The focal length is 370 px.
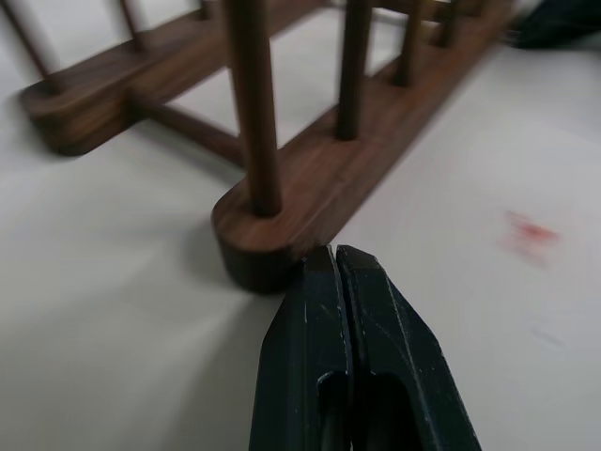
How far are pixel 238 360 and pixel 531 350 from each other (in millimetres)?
70

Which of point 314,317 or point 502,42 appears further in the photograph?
point 502,42

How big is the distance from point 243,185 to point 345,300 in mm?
45

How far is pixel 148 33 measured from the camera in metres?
0.17

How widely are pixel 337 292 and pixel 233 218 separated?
0.111 ft

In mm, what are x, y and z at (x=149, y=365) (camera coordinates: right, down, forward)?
(-35, 32, 85)

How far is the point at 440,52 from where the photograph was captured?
0.15 metres

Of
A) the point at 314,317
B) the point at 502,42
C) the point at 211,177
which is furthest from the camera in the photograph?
the point at 502,42

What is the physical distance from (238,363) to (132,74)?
0.396 ft

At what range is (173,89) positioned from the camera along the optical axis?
0.16 metres

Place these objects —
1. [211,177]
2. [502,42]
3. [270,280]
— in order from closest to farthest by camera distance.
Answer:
1. [270,280]
2. [211,177]
3. [502,42]

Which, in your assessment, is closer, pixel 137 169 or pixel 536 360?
pixel 536 360

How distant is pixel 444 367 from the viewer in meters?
0.06

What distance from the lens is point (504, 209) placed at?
0.385 feet

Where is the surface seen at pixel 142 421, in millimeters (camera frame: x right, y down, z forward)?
(-34, 41, 78)

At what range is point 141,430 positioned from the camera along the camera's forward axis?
0.08 m

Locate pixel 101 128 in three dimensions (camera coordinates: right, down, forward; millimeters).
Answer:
(-77, -38, 142)

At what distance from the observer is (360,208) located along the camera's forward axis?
11.6 centimetres

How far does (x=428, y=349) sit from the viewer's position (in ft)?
0.21

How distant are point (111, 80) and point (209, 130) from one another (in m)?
0.05

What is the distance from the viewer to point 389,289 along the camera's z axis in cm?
7.4

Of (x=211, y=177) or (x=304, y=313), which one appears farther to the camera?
(x=211, y=177)
